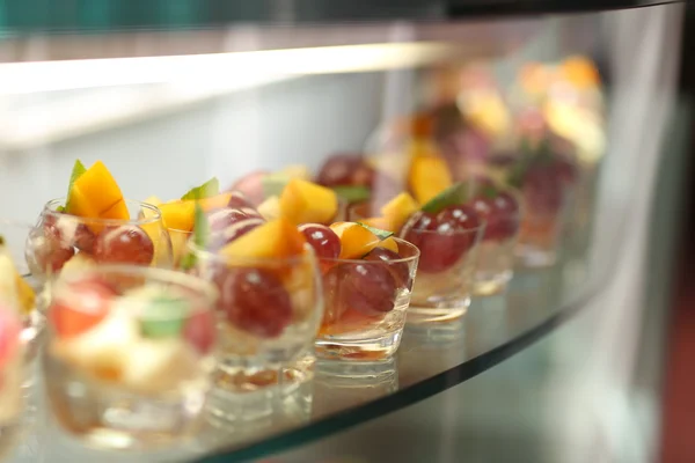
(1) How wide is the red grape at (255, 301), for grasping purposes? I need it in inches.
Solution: Around 0.9in, I'd say.
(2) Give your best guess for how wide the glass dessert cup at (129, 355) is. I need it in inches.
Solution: That'd be about 2.4in.
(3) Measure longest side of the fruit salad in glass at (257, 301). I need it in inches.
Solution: About 2.5in.
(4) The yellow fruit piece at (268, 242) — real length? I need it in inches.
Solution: About 1.2in, I think.
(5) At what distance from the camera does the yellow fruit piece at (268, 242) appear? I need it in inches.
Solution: Around 19.2in.
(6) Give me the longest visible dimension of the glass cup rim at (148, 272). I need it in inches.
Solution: It's about 2.2in long.
